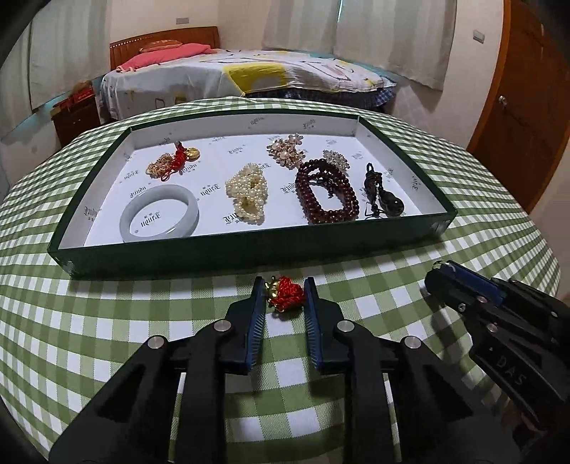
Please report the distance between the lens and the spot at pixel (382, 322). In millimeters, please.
119
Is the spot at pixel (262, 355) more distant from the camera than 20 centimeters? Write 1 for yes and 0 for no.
0
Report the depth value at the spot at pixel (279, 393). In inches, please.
3.4
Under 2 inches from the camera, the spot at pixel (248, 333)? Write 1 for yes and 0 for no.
0
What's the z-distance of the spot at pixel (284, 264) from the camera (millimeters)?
141
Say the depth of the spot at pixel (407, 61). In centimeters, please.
100.5
